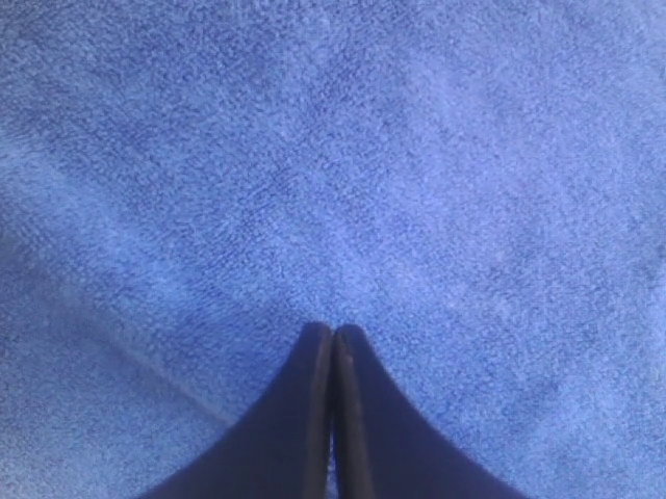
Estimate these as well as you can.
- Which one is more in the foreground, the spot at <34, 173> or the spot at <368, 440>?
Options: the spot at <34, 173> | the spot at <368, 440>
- the spot at <368, 440>
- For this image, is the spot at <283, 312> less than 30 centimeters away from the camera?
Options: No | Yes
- Yes
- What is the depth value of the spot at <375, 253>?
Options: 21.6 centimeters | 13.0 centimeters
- 13.0 centimeters
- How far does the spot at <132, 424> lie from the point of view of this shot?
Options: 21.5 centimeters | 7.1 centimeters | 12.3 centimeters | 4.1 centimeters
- 12.3 centimeters
